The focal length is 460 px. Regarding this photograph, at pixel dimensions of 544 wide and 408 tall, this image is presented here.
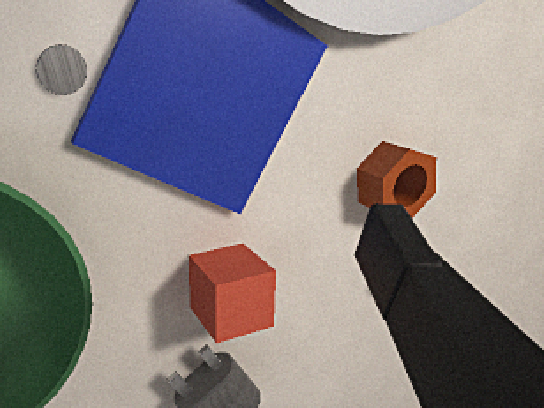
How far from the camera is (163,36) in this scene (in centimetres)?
18.8

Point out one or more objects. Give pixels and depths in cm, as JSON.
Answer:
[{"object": "plug", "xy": [216, 394], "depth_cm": 25.6}, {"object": "tile", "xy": [198, 80], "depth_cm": 20.4}, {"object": "block", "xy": [232, 292], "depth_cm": 22.2}, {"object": "coin", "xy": [60, 69], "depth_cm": 17.2}]

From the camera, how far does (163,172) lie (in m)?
0.210

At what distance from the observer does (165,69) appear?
194 millimetres

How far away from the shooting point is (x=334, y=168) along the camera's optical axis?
275mm

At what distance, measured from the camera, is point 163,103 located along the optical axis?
7.81 inches

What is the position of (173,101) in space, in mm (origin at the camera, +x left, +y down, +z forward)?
(46, -47, 201)

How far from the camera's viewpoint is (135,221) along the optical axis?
216mm

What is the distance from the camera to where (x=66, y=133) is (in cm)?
18.4

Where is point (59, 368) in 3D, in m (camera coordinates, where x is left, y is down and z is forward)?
(0.093, 0.071, 0.188)

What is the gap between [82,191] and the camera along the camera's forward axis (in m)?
0.197
